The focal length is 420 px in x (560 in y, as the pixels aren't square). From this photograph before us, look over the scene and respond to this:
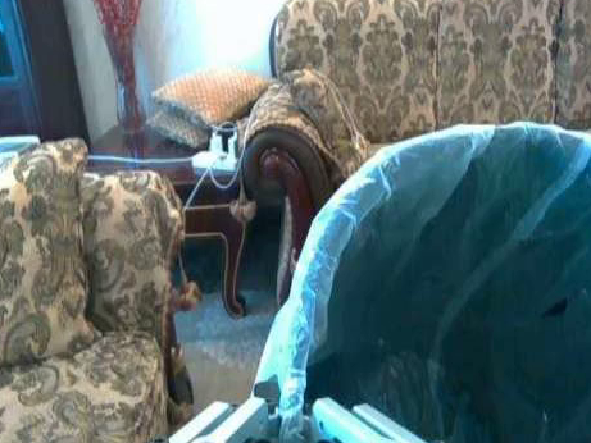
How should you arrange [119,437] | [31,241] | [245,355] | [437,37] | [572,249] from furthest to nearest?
[437,37], [245,355], [31,241], [119,437], [572,249]

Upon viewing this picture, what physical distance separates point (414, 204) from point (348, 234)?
0.054 metres

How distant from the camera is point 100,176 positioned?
105.5cm

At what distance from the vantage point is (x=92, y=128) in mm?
2348

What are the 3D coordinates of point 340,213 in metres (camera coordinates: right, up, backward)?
(0.019, 0.003, -0.184)

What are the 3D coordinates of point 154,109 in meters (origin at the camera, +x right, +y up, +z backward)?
(-0.675, 0.402, -1.959)

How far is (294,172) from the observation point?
1.473 m

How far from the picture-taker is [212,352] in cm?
158.1

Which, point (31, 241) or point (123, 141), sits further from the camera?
point (123, 141)

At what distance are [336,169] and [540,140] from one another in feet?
4.391

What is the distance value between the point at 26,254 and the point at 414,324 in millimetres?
911

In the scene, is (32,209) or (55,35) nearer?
(32,209)

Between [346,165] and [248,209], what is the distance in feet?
1.292

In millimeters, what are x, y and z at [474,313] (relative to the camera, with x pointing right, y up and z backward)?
(111, -43, -263)

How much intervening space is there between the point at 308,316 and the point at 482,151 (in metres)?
0.119

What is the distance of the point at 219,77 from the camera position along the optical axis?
6.409 ft

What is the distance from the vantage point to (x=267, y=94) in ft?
5.850

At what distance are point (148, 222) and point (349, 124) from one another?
0.940 m

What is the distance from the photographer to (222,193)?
155.1cm

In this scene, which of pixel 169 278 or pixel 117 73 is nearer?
pixel 169 278

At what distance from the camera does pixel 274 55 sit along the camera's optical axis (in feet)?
6.570

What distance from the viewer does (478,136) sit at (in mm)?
218

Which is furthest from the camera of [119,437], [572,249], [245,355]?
[245,355]
